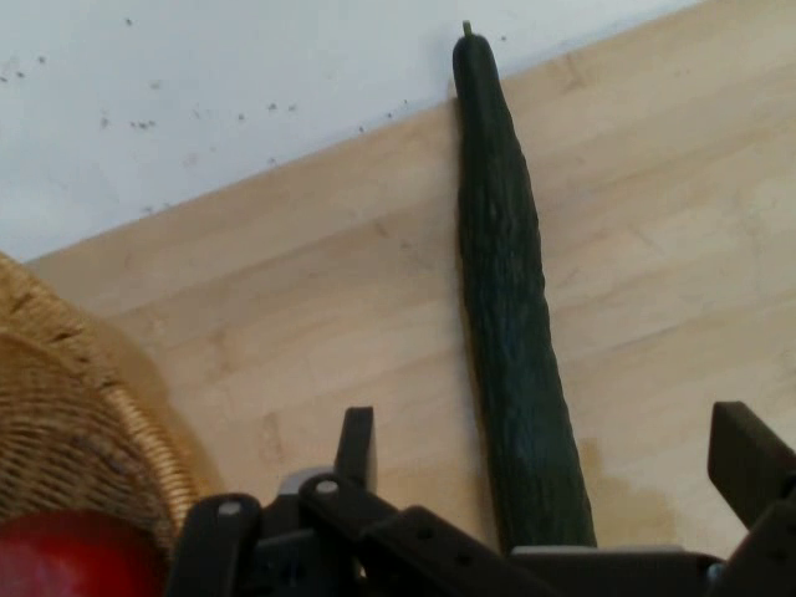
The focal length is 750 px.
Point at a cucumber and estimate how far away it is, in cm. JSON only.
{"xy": [542, 509], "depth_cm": 29.5}
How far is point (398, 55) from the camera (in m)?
0.406
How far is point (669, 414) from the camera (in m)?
0.330
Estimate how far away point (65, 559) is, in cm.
29.0
